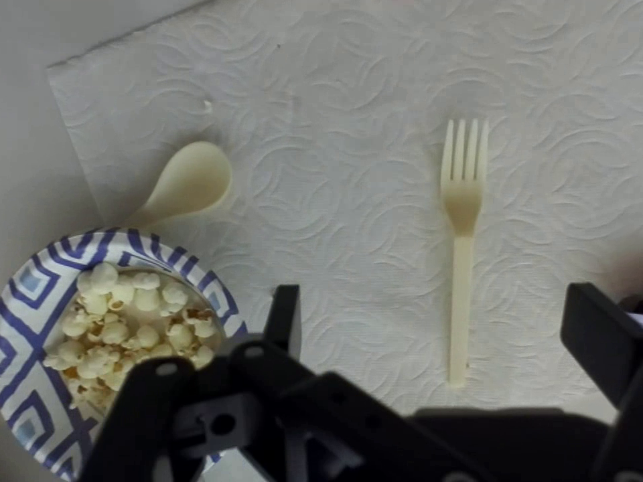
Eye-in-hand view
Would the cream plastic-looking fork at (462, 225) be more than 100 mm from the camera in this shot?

yes

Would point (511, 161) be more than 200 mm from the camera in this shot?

yes

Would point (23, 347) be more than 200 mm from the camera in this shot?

yes

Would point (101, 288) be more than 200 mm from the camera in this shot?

yes

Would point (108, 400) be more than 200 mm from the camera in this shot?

yes

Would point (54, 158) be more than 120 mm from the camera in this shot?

yes

